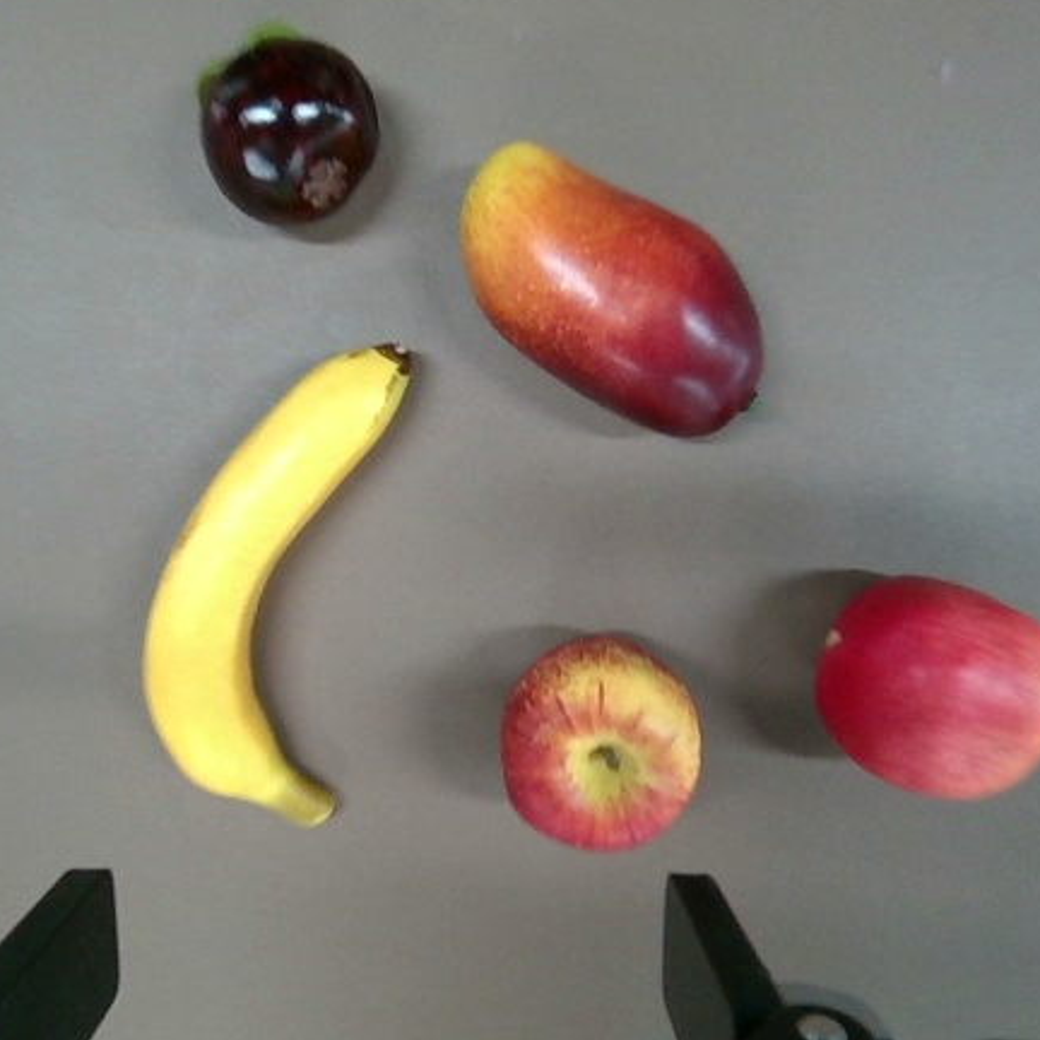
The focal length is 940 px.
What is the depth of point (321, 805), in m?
0.380
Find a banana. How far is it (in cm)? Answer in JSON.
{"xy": [278, 477], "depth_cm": 33.2}
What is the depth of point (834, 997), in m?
0.393
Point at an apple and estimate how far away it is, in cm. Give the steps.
Pixel: (598, 728)
Opposite edges: (501, 741), (699, 741)
Apparent size = 699 - 501 = 198 px
Actual size ≈ 6.7 cm
Depth = focal length · actual size / apparent size = 940 · 6.7 / 198 = 31.8 cm
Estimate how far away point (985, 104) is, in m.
0.336
